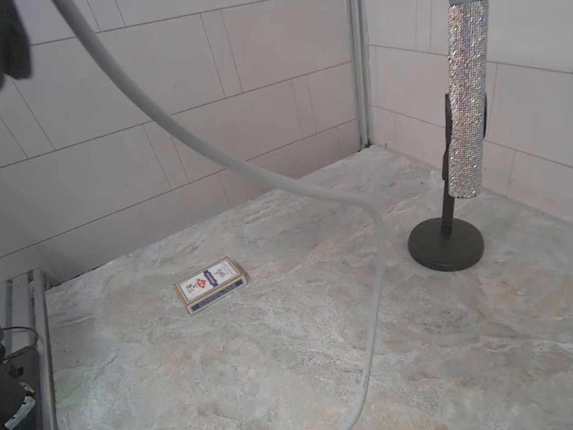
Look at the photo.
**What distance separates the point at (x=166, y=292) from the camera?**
59.4 centimeters

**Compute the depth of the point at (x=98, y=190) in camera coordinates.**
73.7 centimeters

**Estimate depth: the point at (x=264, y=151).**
84.5 centimeters

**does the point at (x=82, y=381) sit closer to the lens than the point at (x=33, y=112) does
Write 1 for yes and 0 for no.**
1

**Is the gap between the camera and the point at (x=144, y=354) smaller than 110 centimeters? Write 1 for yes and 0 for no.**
1

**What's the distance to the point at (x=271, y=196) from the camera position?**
76.3 centimeters

